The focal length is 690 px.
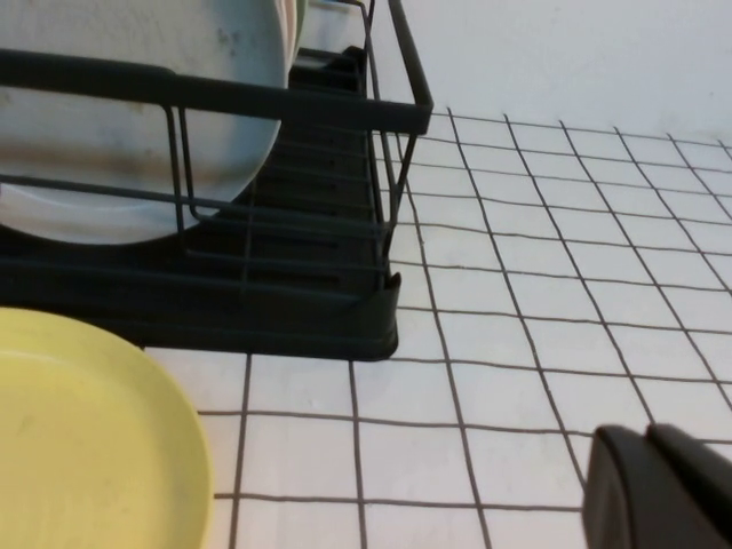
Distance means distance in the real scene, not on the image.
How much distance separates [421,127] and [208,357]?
0.150 meters

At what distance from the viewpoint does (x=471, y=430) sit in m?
0.324

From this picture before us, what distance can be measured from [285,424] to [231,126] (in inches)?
5.61

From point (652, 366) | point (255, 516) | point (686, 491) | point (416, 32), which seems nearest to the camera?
point (686, 491)

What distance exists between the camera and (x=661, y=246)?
0.471 meters

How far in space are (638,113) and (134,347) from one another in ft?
1.544

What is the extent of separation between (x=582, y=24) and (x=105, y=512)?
47.5 centimetres

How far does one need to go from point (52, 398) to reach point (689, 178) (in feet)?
1.578

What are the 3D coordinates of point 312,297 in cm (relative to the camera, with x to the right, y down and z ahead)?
(-2.2, 0.7, 33.6)

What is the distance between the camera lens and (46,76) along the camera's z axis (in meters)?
0.242

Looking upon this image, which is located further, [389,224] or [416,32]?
[416,32]

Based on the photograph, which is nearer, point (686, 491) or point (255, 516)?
point (686, 491)

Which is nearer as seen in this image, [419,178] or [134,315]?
[134,315]

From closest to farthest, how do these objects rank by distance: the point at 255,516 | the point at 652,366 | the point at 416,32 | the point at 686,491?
1. the point at 686,491
2. the point at 255,516
3. the point at 652,366
4. the point at 416,32

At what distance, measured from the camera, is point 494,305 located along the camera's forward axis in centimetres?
39.6

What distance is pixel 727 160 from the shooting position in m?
0.580

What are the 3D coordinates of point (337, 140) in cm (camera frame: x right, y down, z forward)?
(-1.3, -9.8, 47.2)

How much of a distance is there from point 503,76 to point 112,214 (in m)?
0.343

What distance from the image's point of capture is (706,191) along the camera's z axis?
53.7 centimetres

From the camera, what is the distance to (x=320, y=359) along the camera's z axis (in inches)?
13.37

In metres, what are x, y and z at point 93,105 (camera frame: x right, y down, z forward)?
(-0.124, -0.083, 0.327)

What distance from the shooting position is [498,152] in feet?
1.746

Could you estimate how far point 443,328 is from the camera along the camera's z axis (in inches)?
14.72
